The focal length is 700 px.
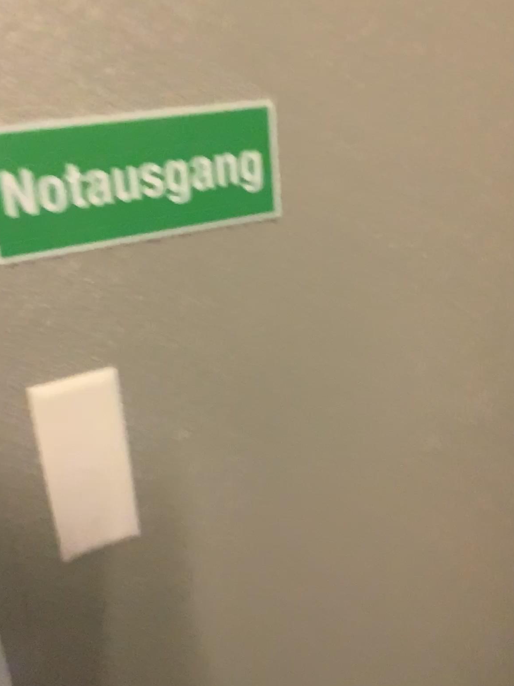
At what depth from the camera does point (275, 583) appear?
93 centimetres

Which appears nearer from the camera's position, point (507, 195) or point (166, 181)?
point (166, 181)

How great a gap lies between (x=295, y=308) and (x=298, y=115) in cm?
21

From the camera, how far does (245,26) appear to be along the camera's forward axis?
2.24 feet

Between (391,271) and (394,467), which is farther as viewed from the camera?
(394,467)

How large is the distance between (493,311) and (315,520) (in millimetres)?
358

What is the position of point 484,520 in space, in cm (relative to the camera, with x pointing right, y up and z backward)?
(33, -26, -104)

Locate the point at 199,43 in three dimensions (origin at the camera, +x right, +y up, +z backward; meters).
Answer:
(-0.06, 0.29, -0.67)

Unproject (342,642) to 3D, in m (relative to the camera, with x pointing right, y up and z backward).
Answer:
(0.12, -0.42, -1.00)

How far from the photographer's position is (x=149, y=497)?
2.60 ft

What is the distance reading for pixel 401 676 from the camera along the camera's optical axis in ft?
3.50

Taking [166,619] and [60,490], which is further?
[166,619]

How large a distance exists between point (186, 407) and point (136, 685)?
359 mm

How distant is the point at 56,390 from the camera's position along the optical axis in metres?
0.70

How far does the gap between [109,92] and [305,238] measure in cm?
26

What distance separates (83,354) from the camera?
0.71 metres

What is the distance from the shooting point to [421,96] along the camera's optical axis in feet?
2.55

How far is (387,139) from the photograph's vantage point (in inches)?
30.7

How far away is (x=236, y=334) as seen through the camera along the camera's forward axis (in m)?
0.78

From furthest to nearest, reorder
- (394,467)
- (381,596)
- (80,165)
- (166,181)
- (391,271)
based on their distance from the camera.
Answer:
(381,596), (394,467), (391,271), (166,181), (80,165)

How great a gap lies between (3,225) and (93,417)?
22 centimetres

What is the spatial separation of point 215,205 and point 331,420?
315 millimetres

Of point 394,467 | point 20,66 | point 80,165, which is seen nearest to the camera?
point 20,66
